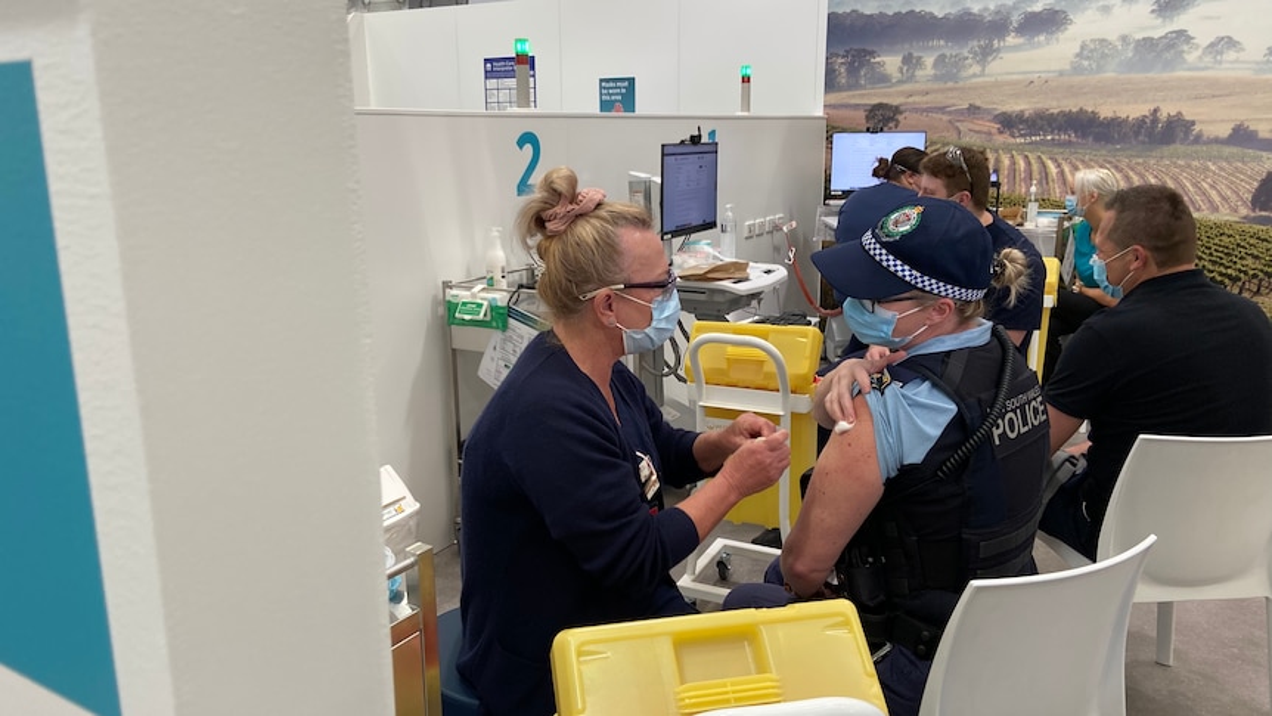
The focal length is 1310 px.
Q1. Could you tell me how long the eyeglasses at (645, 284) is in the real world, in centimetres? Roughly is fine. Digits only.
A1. 17

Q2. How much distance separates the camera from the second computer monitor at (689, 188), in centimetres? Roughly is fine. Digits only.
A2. 419

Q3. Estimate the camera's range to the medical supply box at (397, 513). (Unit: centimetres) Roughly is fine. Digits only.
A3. 199

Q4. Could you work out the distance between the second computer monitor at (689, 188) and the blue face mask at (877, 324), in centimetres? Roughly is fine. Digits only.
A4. 205

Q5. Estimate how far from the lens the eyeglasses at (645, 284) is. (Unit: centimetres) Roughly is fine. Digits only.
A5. 222

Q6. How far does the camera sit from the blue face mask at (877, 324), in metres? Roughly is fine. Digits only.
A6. 2.21

